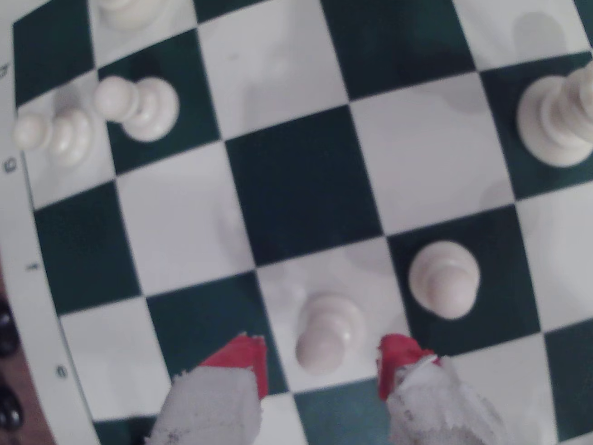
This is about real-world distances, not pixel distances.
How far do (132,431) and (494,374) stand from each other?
117 mm

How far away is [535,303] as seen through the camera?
14.3cm

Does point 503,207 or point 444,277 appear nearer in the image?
point 444,277

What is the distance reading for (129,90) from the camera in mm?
138

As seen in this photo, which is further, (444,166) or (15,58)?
(15,58)

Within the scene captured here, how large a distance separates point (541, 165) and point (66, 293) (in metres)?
0.153

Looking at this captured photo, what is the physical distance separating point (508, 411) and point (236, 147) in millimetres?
110

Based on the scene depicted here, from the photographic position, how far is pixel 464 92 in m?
0.145

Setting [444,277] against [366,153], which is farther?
[366,153]

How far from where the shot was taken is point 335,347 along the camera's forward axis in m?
0.137

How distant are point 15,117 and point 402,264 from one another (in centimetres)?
14.2

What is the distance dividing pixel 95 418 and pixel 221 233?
0.082 metres

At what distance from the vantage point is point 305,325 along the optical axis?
14.9 centimetres

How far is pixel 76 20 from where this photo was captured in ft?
0.548

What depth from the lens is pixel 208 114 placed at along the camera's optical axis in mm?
159

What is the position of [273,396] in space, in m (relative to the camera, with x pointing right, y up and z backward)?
(-0.007, -0.051, -0.158)

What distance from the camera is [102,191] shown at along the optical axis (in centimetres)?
16.7

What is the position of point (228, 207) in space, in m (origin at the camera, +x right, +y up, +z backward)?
(-0.019, 0.004, -0.159)

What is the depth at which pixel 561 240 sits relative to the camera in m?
0.141

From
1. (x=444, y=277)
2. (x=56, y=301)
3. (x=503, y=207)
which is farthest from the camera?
(x=56, y=301)

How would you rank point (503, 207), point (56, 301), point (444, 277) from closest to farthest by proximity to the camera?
1. point (444, 277)
2. point (503, 207)
3. point (56, 301)

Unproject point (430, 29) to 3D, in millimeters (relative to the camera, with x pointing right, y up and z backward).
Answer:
(37, 55, -146)

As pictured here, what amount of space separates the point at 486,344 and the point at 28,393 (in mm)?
161
